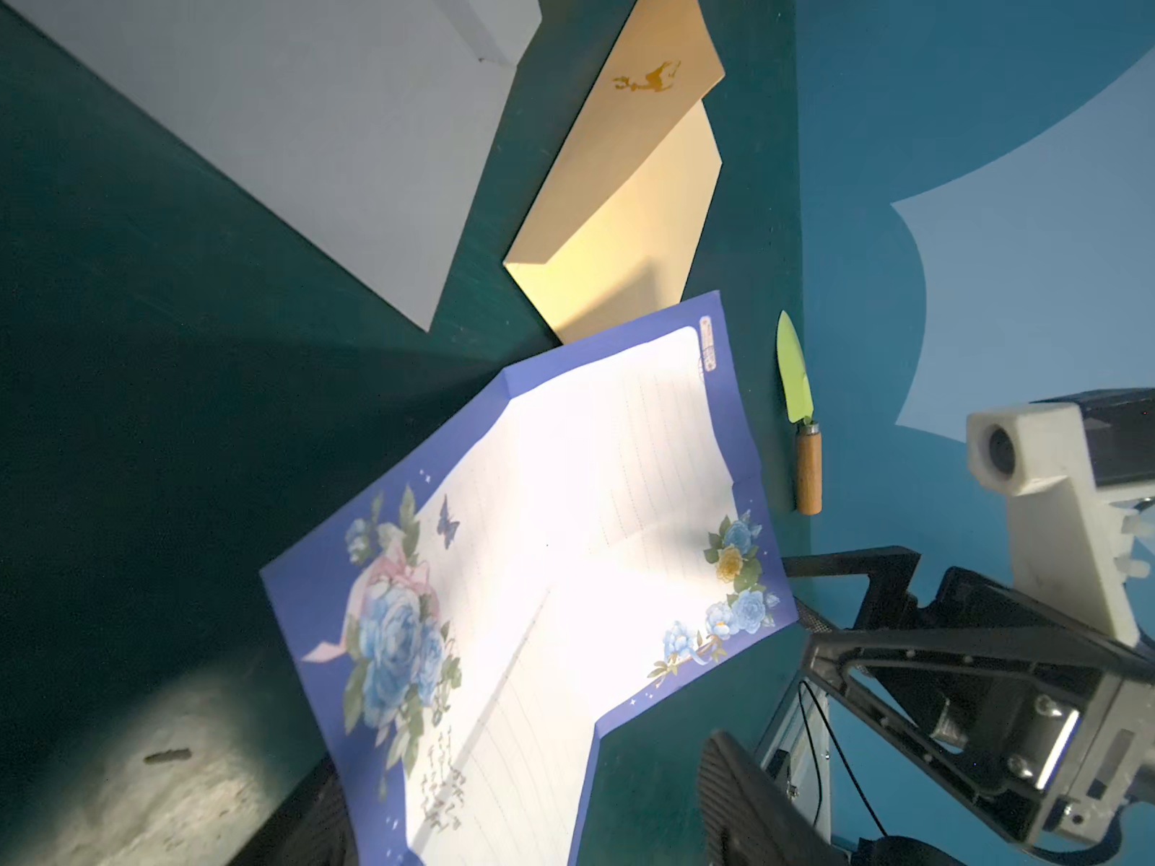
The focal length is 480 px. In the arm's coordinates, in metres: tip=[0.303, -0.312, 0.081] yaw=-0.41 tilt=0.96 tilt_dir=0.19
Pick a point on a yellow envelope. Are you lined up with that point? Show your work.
Yellow envelope: pixel (603, 250)
Where the gripper would land if lowered vertically: (424, 688)
Gap right in the picture ≈ 0.114 m
Gap up in the picture ≈ 0.143 m
Picture right, in the arm's axes = (cos(yaw), sin(yaw)) = (cos(-0.41), sin(-0.41)) = (0.917, -0.399)
Picture up, in the arm's axes = (-sin(yaw), cos(yaw)) = (0.399, 0.917)
Move = gap right × picture right + gap up × picture up = 0.114 × (0.917, -0.399) + 0.143 × (0.399, 0.917) = (0.162, 0.086) m
New position = tip + move = (0.303, -0.312) + (0.162, 0.086) = (0.465, -0.226) m
Distance to move = √(0.162² + 0.086²) = 0.183 m
Lined up (within 0.02 m)? 0.183 ≥ 0.02, so no
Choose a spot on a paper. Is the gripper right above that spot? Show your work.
Paper: pixel (550, 569)
Where the gripper would land if lowered vertically: (424, 688)
Gap right in the picture ≈ 0.084 m
Gap up in the picture ≈ 0.012 m
Picture right, in the arm's axes = (cos(yaw), sin(yaw)) = (cos(-0.41), sin(-0.41)) = (0.917, -0.399)
Picture up, in the arm's axes = (-sin(yaw), cos(yaw)) = (0.399, 0.917)
Move = gap right × picture right + gap up × picture up = 0.084 × (0.917, -0.399) + 0.012 × (0.399, 0.917) = (0.082, -0.023) m
New position = tip + move = (0.303, -0.312) + (0.082, -0.023) = (0.385, -0.335) m
Distance to move = √(0.082² + (-0.023)²) = 0.085 m
Lined up (within 0.02 m)? 0.085 ≥ 0.02, so no
